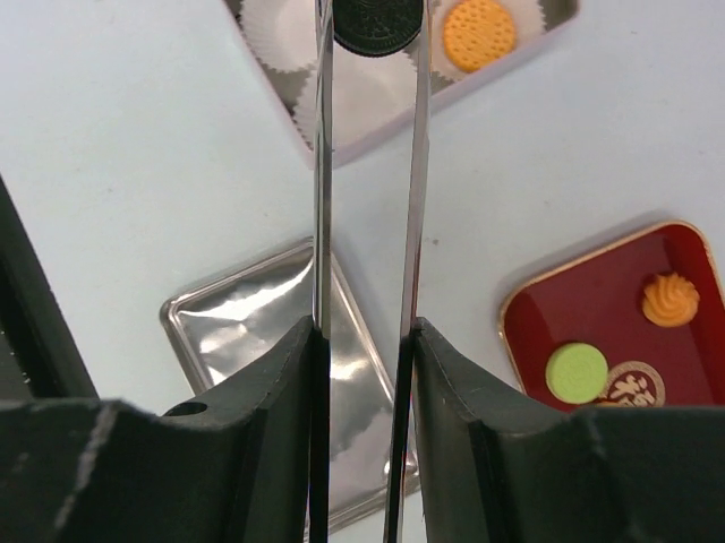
If the orange swirl cookie near column 671, row 300 and the round black cookie near column 380, row 23 were towed in a line straight toward the camera, would the round black cookie near column 380, row 23 be in front?
[a] no
[b] yes
b

Would the test x < width / 2 evaluate to true for the red tray near column 544, row 328?
[a] no
[b] yes
a

Along the image's horizontal, which way should someone push the round black cookie near column 380, row 23 to move it toward the green round cookie near column 576, row 371, left or right?
[a] right
[b] left
a

To bring the round black cookie near column 380, row 23 horizontally closer to the green round cookie near column 576, row 371, is moving it leftward in the image the wrong way?
[a] no
[b] yes
b

If they were matching objects, which would take up fewer pixels in this wrist-camera shot, the orange swirl cookie near column 671, row 300 or the round black cookie near column 380, row 23?
[a] the round black cookie
[b] the orange swirl cookie
b

To crop the round black cookie near column 380, row 23 out of the photo while keeping the green round cookie near column 576, row 371, which edge should you trim from: bottom or top?
[a] top
[b] bottom
a

